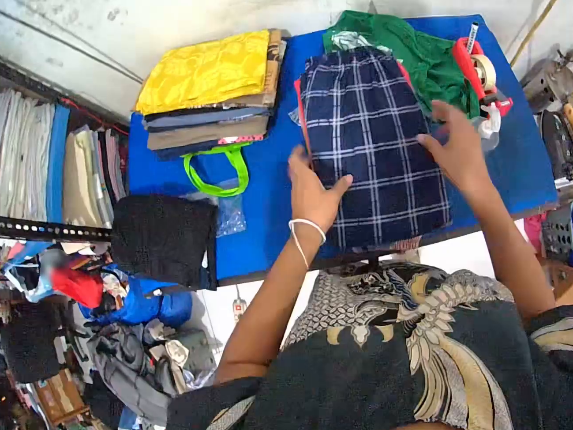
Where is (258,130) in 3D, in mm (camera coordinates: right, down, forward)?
(-62, -179, 558)

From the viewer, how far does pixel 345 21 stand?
0.55 m

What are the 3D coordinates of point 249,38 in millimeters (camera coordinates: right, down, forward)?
(-92, -378, 492)

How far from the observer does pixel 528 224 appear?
956 mm

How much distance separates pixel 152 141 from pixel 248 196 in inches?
11.83

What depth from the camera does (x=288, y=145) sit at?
1.976ft

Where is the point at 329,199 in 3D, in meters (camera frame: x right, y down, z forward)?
(0.056, -0.020, 0.346)

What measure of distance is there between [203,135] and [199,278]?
1.094 ft

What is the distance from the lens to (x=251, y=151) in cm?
61.8

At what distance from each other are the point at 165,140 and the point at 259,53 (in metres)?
0.31

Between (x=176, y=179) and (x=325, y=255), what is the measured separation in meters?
0.43

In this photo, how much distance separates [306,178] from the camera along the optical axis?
356mm

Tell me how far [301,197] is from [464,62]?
1.581 feet

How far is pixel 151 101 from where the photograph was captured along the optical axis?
1.601 feet

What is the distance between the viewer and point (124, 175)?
777 millimetres

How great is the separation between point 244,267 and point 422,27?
2.496 ft

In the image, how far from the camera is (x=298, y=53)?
1.987 ft

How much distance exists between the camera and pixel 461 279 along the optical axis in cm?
25.8
